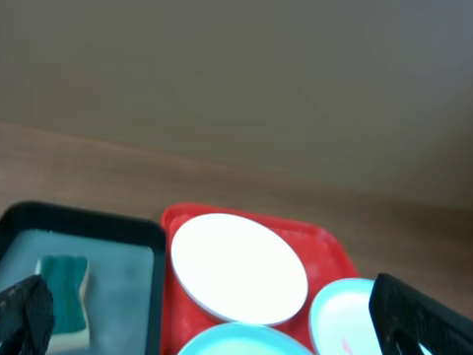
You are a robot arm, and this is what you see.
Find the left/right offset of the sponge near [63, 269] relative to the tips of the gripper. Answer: Roughly 15.1 cm to the left.
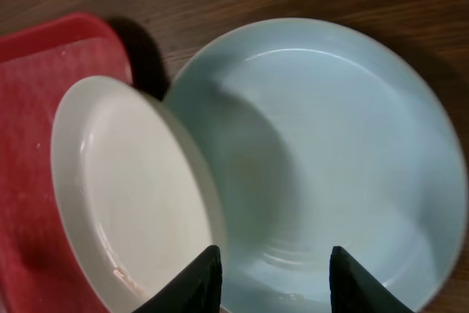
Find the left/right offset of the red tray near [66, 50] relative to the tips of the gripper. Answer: Roughly 17.3 cm to the left.
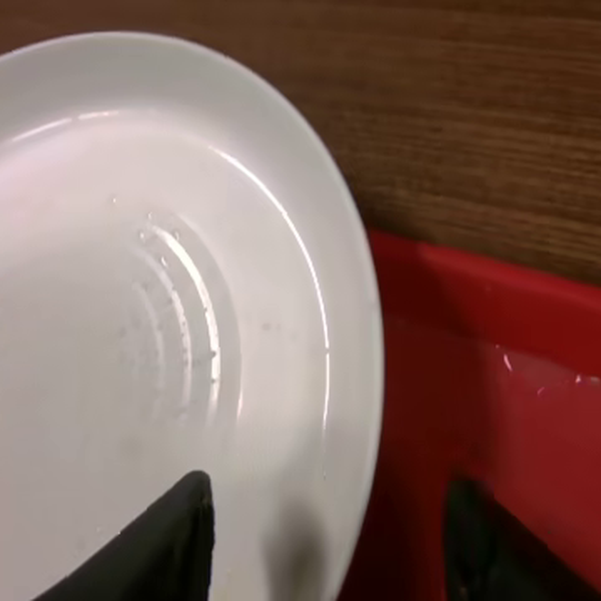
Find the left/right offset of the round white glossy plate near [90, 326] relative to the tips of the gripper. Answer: Roughly 6.4 cm to the left.
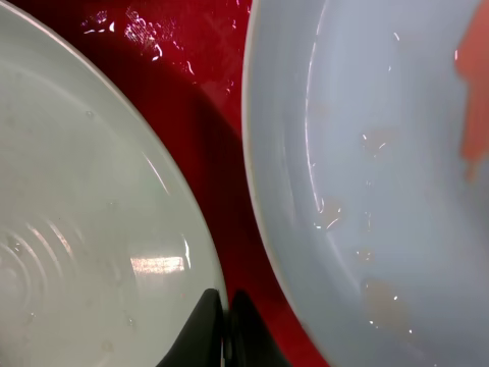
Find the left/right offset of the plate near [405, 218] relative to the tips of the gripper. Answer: Roughly 4.7 cm to the right.
